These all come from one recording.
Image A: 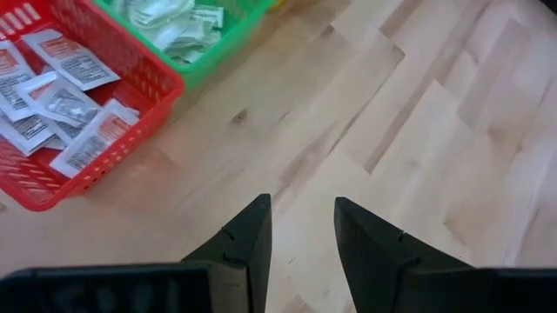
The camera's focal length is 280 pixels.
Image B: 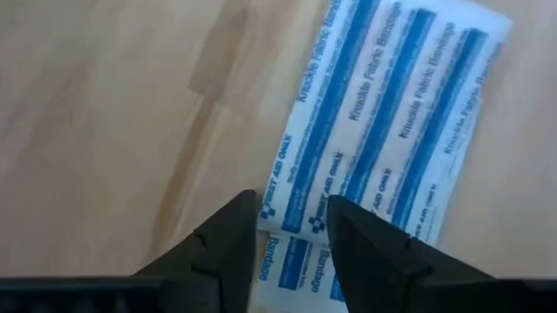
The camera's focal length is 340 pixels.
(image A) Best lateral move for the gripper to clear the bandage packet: right.
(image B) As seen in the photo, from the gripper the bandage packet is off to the right.
